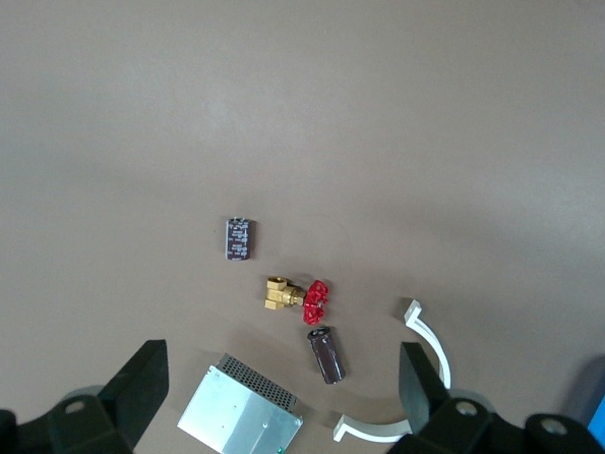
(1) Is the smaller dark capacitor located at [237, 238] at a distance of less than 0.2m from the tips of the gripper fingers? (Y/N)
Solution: N
